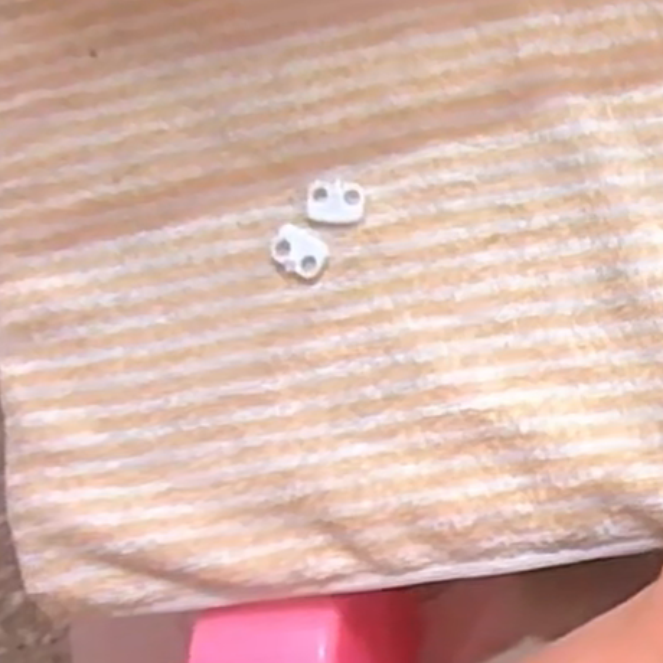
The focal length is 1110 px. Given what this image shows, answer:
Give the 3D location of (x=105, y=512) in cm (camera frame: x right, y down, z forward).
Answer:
(-6.9, 5.6, 36.1)

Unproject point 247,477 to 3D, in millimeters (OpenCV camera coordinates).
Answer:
(-25, 45, 352)

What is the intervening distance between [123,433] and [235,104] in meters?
0.111

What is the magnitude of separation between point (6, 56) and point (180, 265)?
95mm

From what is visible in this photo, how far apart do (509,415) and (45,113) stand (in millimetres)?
186

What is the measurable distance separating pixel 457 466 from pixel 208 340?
0.091 metres

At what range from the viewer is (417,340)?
1.117 ft

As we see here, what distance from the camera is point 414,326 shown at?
34.1cm

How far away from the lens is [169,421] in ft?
1.195

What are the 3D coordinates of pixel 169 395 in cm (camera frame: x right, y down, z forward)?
(-5.0, 2.1, 36.6)

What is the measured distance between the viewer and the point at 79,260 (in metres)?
0.381

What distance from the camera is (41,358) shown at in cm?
38.2

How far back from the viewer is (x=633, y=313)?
1.052ft

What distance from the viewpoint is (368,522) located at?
337 millimetres

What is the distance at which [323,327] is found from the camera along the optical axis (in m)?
0.351

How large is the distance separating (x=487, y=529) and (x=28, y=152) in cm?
19.8

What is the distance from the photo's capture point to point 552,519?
12.74 inches

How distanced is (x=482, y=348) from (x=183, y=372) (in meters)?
0.097
